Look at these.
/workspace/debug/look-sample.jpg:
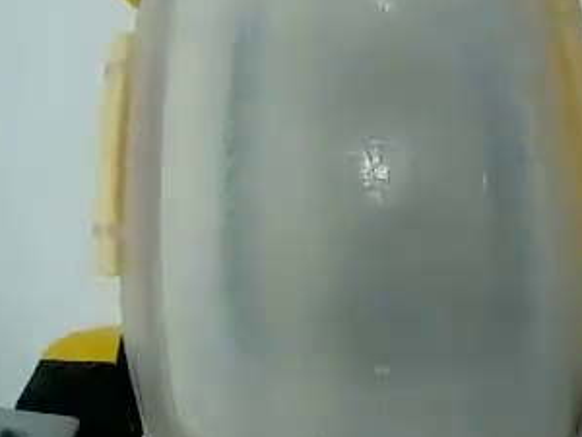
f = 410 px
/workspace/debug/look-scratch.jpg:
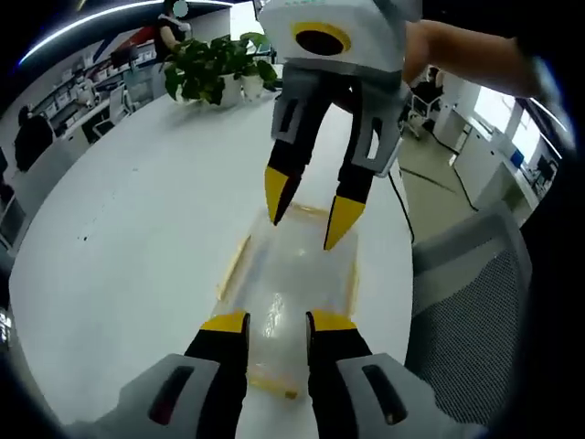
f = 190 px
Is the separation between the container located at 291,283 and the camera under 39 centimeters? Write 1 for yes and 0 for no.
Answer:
1
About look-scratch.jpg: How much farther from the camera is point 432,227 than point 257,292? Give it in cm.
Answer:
About 111.7 centimeters
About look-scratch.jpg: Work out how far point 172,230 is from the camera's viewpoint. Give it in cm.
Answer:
About 26.6 centimeters
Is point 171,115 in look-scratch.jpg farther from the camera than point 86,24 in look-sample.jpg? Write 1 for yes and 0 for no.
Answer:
1
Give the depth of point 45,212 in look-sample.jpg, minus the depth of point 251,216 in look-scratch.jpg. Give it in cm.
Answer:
-9.1 centimeters
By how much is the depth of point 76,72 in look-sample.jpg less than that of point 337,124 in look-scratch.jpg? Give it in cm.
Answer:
30.6 centimeters
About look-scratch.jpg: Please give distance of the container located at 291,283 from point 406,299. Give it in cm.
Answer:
About 16.6 centimeters
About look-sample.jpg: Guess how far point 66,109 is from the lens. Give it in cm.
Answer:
About 19.6 centimeters
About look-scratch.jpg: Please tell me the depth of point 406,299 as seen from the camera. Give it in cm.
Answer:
About 21.8 centimeters
